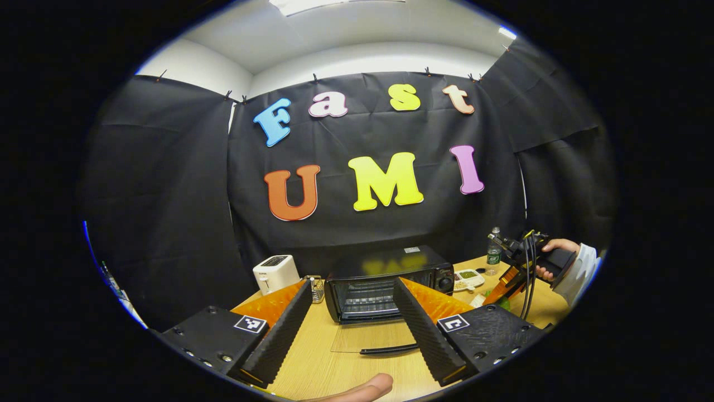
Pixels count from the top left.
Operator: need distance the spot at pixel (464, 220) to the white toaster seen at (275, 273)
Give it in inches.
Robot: 36.3
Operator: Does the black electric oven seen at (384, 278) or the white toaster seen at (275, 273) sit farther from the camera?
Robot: white toaster
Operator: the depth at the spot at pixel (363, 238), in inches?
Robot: 33.0
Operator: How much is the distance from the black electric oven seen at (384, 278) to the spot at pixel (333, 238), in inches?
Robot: 19.2
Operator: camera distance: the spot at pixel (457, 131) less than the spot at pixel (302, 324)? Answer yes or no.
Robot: no
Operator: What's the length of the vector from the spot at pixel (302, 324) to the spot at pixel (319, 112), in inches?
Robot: 45.9
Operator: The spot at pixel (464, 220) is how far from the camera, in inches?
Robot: 31.5
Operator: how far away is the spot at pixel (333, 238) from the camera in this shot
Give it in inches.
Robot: 33.5
